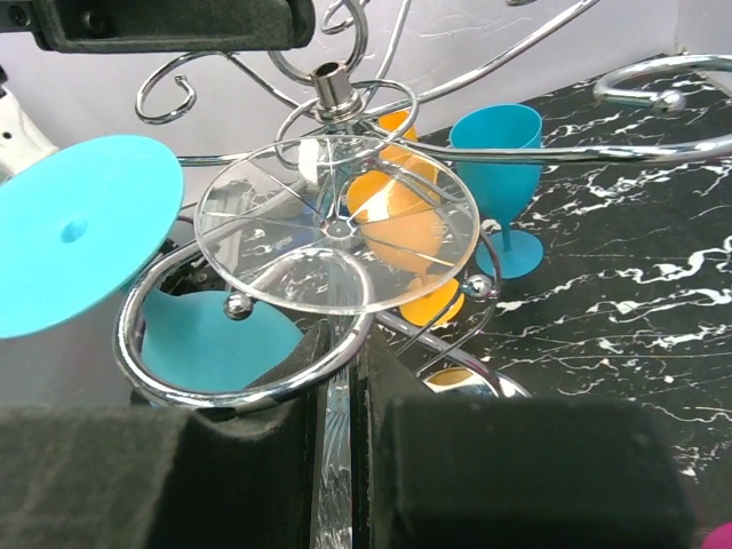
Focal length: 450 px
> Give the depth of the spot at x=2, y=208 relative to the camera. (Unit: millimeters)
143
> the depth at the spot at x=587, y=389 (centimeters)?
39.2
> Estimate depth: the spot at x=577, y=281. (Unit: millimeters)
467
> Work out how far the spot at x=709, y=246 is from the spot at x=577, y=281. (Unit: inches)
5.1
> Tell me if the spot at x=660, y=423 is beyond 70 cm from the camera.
No.
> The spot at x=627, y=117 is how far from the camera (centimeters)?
61.1
